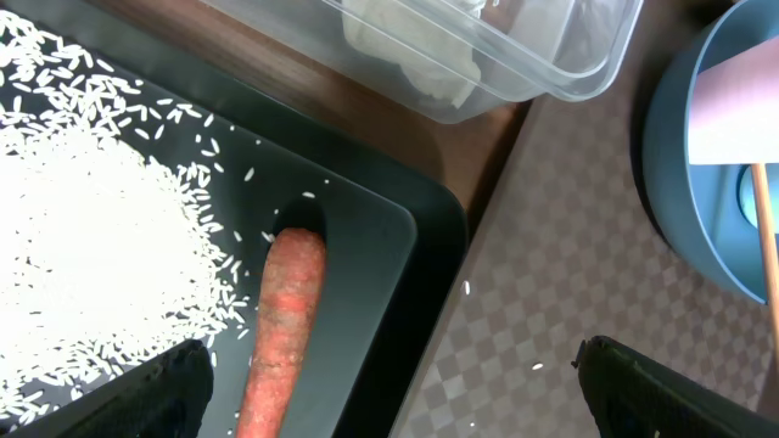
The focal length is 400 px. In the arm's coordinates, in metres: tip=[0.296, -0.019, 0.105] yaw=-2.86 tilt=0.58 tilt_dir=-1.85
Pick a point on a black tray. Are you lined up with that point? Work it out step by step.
Black tray: pixel (393, 218)
Going straight down, the gripper lands at: (325, 297)
Error right in the picture ~ 0.040 m
Error up in the picture ~ 0.037 m
Picture right, in the arm's axes = (cos(yaw), sin(yaw)) = (cos(-2.86), sin(-2.86)) = (-0.961, -0.278)
Picture up, in the arm's axes = (-sin(yaw), cos(yaw)) = (0.278, -0.961)
Move = error right * picture right + error up * picture up = 0.040 * (-0.961, -0.278) + 0.037 * (0.278, -0.961) = (-0.028, -0.047) m
New position = tip + move = (0.296, -0.019) + (-0.028, -0.047) = (0.268, -0.066) m
Length of the move = sqrt((-0.028)**2 + (-0.047)**2) = 0.055 m
Lined up (within 0.02 m)? 0.055 >= 0.02, so no
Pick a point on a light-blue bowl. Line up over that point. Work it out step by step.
Light-blue bowl: pixel (715, 220)
Going straight down, the gripper lands at: (325, 297)
Error right in the picture ~ 0.284 m
Error up in the picture ~ 0.040 m
Picture right, in the arm's axes = (cos(yaw), sin(yaw)) = (cos(-2.86), sin(-2.86)) = (-0.961, -0.278)
Picture up, in the arm's axes = (-sin(yaw), cos(yaw)) = (0.278, -0.961)
Move = error right * picture right + error up * picture up = 0.284 * (-0.961, -0.278) + 0.040 * (0.278, -0.961) = (-0.262, -0.117) m
New position = tip + move = (0.296, -0.019) + (-0.262, -0.117) = (0.034, -0.136) m
Length of the move = sqrt((-0.262)**2 + (-0.117)**2) = 0.287 m
Already lined up (within 0.02 m)? 0.287 >= 0.02, so no
